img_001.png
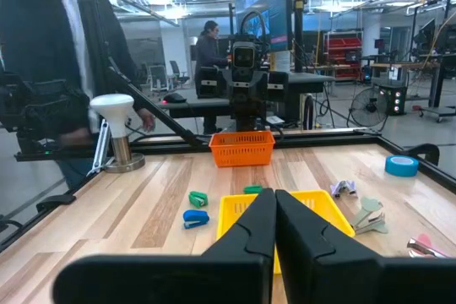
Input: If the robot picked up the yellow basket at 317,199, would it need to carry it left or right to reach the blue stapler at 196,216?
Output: Left.
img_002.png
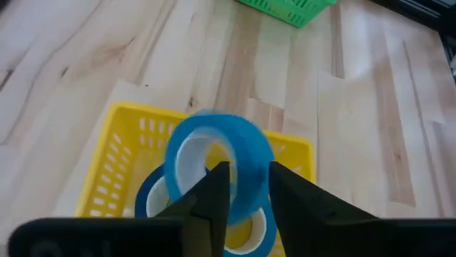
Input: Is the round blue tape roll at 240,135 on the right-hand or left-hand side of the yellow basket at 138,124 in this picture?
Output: Right.
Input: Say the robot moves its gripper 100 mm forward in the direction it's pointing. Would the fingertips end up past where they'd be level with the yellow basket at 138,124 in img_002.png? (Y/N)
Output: Y.
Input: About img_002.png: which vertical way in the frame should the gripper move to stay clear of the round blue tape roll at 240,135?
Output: Down.
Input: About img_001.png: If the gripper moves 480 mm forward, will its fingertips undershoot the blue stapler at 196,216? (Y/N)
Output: N.
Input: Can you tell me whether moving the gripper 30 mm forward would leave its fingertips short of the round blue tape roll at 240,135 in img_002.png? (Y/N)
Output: N.
